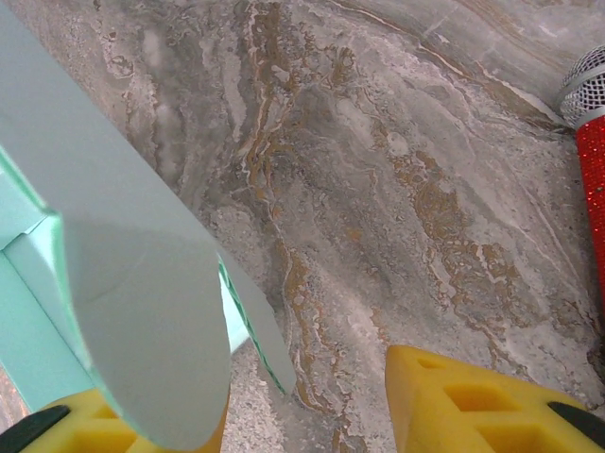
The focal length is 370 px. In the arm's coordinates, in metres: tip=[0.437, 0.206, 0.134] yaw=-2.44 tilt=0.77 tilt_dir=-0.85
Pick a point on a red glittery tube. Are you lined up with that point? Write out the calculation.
Red glittery tube: at (591, 179)
Where the gripper would land if lowered straight down: (313, 358)
Offset right in the picture ≈ 0.153 m
Offset up in the picture ≈ 0.088 m
Picture right, in the arm's axes = (cos(yaw), sin(yaw)) = (cos(-2.44), sin(-2.44)) = (-0.764, -0.645)
Picture up, in the arm's axes = (-sin(yaw), cos(yaw)) = (0.645, -0.764)
Move = offset right × picture right + offset up × picture up = 0.153 × (-0.764, -0.645) + 0.088 × (0.645, -0.764) = (-0.060, -0.166) m
Goal = tip + move = (0.437, 0.206) + (-0.060, -0.166) = (0.377, 0.040) m
Distance to move = √((-0.060)² + (-0.166)²) = 0.177 m
Lined up (within 0.02 m)? 0.177 ≥ 0.02, so no
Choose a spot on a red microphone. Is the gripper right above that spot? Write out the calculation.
Red microphone: at (580, 101)
Where the gripper would land if lowered straight down: (313, 358)
Offset right in the picture ≈ 0.151 m
Offset up in the picture ≈ 0.131 m
Picture right, in the arm's axes = (cos(yaw), sin(yaw)) = (cos(-2.44), sin(-2.44)) = (-0.764, -0.645)
Picture up, in the arm's axes = (-sin(yaw), cos(yaw)) = (0.645, -0.764)
Move = offset right × picture right + offset up × picture up = 0.151 × (-0.764, -0.645) + 0.131 × (0.645, -0.764) = (-0.031, -0.197) m
Goal = tip + move = (0.437, 0.206) + (-0.031, -0.197) = (0.406, 0.009) m
Distance to move = √((-0.031)² + (-0.197)²) = 0.199 m
Lined up (within 0.02 m)? 0.199 ≥ 0.02, so no
